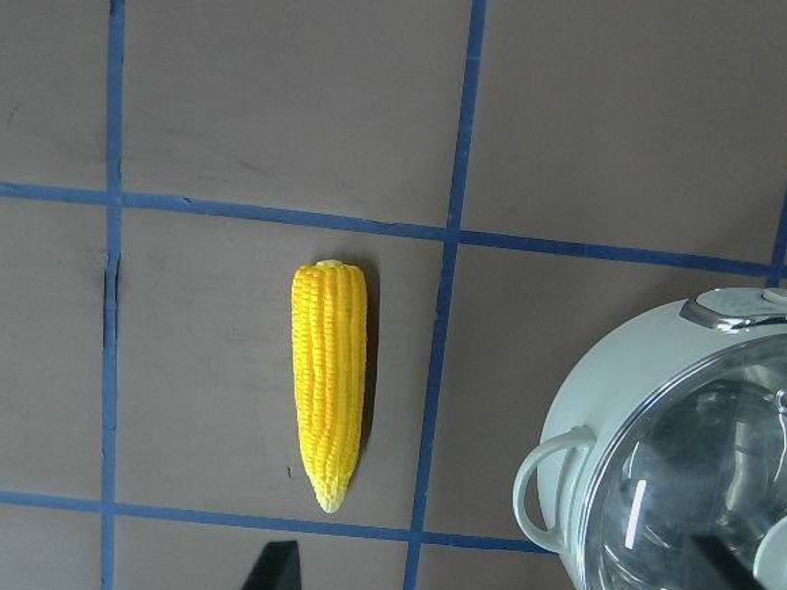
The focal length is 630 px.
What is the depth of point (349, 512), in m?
0.496
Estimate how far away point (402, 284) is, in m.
0.461
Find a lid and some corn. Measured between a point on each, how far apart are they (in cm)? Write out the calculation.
Lid: at (755, 437), depth ≈ 43.8 cm
Corn: at (330, 295), depth ≈ 41.5 cm
Difference in the image plane ≈ 30.9 cm
Depth difference = 43.8 - 41.5 = 2.3 cm
Straight-line distance = sqrt(difference in the image plane^2 + depth difference^2) = sqrt(30.9^2 + 2.3^2) = 31.0 cm
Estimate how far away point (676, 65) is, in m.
0.434
